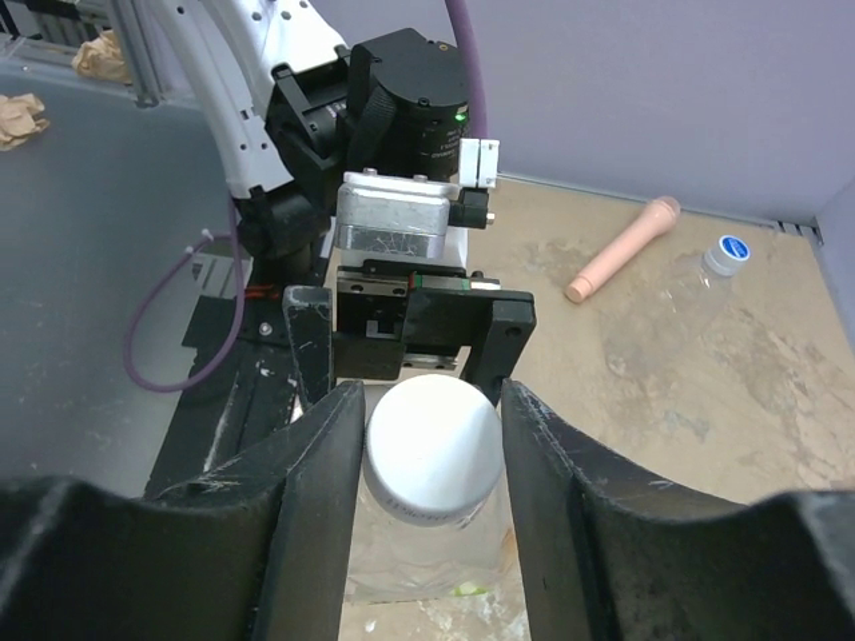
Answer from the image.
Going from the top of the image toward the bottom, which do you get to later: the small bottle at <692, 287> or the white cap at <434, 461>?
The white cap
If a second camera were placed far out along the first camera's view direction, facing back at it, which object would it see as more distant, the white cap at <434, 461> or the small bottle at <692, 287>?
The white cap
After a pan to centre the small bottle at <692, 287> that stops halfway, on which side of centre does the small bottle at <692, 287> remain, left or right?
Right
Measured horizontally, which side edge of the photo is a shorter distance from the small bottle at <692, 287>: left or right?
Right
